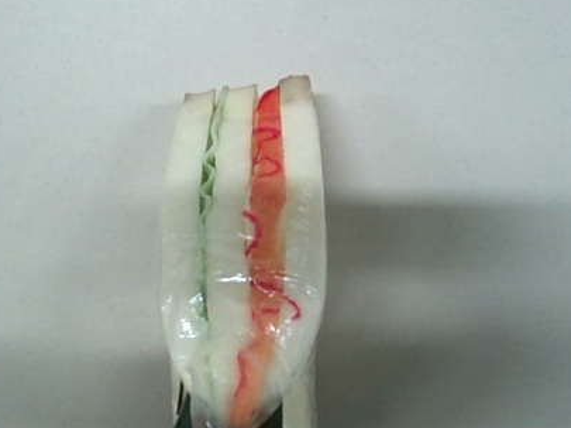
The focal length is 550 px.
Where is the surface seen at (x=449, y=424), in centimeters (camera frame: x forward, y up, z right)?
(24.5, -9.5, 7.4)

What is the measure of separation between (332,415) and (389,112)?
0.135m

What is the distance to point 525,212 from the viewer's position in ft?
0.734

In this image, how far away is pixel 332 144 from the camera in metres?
0.218

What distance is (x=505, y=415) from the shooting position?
0.800 feet

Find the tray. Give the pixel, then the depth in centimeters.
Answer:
(501, 171), 22.0 centimeters

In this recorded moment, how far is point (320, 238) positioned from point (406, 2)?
0.102 meters

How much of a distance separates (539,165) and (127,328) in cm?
18.3

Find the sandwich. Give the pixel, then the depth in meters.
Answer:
(247, 243), 0.163 meters

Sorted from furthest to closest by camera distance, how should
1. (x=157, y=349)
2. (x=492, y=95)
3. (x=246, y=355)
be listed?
1. (x=157, y=349)
2. (x=492, y=95)
3. (x=246, y=355)

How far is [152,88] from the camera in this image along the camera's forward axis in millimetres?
213

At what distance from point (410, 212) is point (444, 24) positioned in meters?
0.073

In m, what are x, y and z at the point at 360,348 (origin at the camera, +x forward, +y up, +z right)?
(0.236, -0.058, 0.032)

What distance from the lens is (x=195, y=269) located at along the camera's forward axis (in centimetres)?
16.0

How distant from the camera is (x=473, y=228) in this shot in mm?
225

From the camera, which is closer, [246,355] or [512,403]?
[246,355]

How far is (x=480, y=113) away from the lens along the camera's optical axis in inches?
8.47

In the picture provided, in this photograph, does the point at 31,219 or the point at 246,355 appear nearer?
the point at 246,355

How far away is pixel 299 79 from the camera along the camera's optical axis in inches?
7.91
